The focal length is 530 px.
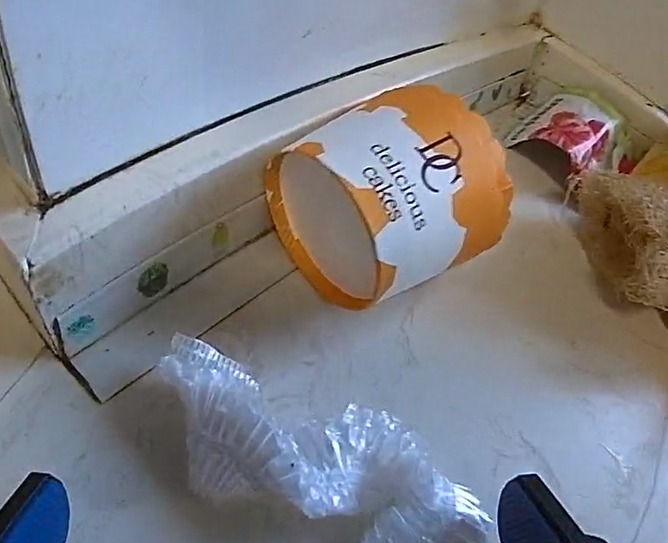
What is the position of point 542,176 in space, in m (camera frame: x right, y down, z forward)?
(0.095, -0.044, 0.226)

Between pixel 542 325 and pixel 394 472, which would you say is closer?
pixel 394 472

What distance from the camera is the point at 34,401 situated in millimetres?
122

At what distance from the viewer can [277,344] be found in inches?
5.81

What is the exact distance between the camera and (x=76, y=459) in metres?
0.12

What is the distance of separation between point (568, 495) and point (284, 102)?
0.470 ft

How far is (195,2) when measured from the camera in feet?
0.36

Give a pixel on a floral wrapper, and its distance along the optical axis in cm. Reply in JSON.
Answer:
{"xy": [577, 132], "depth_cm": 21.6}

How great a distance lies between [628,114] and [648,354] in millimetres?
130

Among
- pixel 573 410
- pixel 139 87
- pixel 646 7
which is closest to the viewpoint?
pixel 139 87

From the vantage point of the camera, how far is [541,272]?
0.19 m

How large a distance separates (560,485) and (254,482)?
88 millimetres

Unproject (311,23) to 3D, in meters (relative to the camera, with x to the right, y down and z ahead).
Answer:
(-0.005, -0.073, 0.145)

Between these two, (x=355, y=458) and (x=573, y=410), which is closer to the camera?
(x=355, y=458)

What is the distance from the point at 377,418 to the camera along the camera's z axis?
131 millimetres

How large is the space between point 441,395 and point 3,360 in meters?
0.13

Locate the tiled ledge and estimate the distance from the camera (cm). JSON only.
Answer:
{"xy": [125, 283], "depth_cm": 13.3}

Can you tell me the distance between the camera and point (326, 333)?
153 millimetres

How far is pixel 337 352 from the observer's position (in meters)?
0.15
